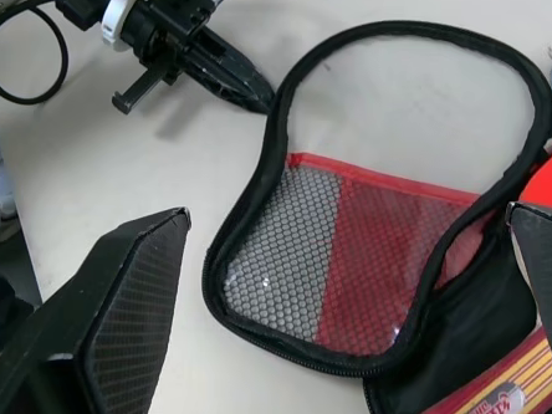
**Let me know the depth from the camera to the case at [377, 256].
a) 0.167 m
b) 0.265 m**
b

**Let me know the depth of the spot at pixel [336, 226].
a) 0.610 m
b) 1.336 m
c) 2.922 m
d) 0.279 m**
d

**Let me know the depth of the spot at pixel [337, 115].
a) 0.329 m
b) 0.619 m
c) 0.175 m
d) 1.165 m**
a

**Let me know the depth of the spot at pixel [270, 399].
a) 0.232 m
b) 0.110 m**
a

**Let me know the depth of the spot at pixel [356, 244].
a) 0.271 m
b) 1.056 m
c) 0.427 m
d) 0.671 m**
a

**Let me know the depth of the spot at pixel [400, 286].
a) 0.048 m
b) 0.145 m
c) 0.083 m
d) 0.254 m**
d

